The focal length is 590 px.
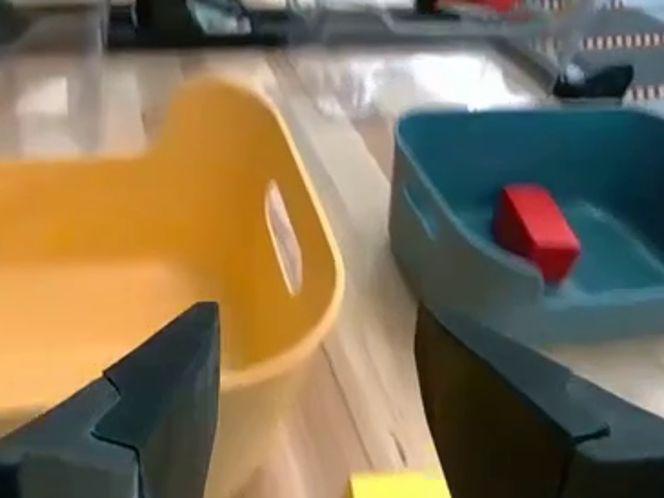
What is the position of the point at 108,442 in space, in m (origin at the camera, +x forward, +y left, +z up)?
(0.059, 0.023, -0.020)

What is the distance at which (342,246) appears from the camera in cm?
39.1

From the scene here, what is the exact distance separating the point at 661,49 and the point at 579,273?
3.341 m

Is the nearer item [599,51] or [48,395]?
[48,395]

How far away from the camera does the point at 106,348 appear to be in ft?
0.965

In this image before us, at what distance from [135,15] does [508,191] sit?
40.0 centimetres

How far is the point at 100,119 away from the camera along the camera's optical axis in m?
0.463

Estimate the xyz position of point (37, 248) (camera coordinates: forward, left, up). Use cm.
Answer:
(31.1, 16.3, 0.0)

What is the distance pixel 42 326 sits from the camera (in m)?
0.296

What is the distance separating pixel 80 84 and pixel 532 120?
37.3 centimetres

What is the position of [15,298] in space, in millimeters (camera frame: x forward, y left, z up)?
(304, 172, -27)

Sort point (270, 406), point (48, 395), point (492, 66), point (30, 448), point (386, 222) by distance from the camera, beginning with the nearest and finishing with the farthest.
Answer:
point (30, 448) → point (270, 406) → point (48, 395) → point (386, 222) → point (492, 66)

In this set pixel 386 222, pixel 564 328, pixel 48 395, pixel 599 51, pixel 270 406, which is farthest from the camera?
pixel 599 51

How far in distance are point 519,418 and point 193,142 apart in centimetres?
25.5

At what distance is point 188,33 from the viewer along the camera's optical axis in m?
0.571

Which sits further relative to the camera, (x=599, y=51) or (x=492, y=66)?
(x=599, y=51)

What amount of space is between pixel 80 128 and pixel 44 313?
0.665ft

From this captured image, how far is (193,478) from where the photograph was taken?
83 millimetres

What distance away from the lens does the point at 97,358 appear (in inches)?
11.32

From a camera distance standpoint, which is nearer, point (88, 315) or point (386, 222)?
point (88, 315)

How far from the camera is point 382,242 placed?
40.1 centimetres

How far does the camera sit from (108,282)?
32.4cm
